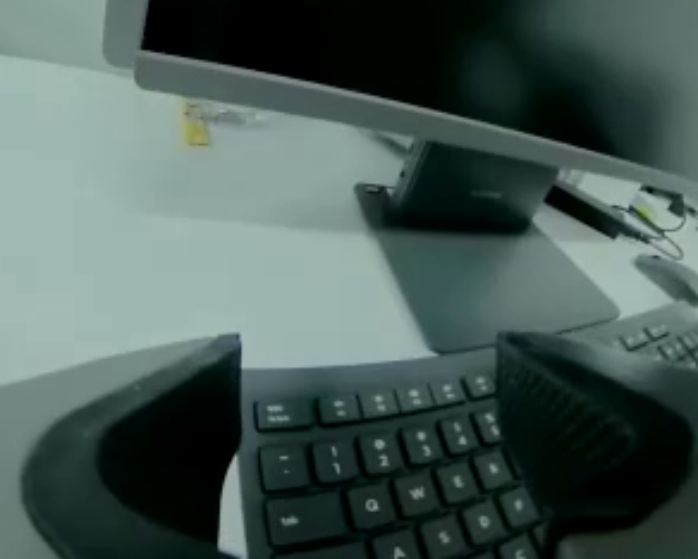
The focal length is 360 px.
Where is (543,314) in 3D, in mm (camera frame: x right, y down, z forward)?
(149, 34, 267)

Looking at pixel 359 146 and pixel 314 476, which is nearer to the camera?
pixel 314 476

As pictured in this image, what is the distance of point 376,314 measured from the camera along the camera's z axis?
0.24 metres

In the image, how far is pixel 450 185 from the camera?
29.4cm

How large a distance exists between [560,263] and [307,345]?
266 mm

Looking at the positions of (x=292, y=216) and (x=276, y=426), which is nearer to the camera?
(x=276, y=426)

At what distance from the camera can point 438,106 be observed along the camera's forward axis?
166 millimetres

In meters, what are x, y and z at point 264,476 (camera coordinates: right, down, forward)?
(-0.031, 0.073, 0.134)

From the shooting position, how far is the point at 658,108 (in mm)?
207

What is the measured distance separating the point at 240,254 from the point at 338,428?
0.14 m

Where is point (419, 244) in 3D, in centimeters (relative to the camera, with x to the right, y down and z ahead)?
(5.8, -2.7, 29.6)

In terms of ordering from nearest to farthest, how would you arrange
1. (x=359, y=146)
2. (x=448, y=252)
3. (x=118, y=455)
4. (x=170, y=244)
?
(x=118, y=455)
(x=170, y=244)
(x=448, y=252)
(x=359, y=146)

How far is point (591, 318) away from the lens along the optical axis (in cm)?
27.5

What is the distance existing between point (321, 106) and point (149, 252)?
0.15m

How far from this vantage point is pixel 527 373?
8.2 centimetres

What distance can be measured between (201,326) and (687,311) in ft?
1.41

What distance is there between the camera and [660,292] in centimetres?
36.1

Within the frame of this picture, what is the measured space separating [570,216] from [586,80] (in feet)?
1.10

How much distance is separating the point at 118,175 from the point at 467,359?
0.955 feet

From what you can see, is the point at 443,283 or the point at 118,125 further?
the point at 118,125

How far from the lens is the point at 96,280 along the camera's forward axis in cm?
19.7

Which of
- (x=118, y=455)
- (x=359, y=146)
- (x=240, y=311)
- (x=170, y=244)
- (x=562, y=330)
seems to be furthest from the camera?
(x=359, y=146)

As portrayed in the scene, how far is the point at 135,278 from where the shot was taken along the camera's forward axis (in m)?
0.21
